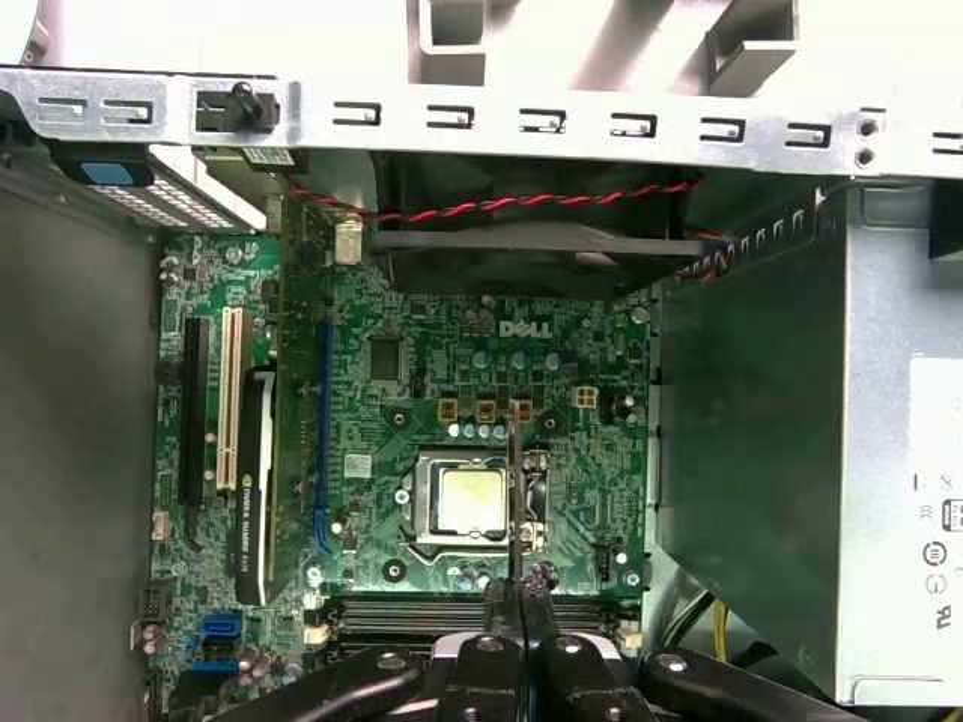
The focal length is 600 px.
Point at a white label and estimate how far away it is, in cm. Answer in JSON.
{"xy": [355, 462], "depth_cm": 29.6}
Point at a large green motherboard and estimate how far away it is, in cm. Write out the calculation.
Position in the image: (396, 391)
Edges: (157, 450), (644, 458)
Apparent size = sqrt((644 - 157)^2 + (458 - 450)^2) = 487 px
Physical size ≈ 24.2 cm
Distance from the camera = focal length * physical size / apparent size = 600 * 24.2 / 487 = 29.8 cm
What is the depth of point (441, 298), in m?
0.30
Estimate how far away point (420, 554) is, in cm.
29.3
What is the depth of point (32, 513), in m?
0.22
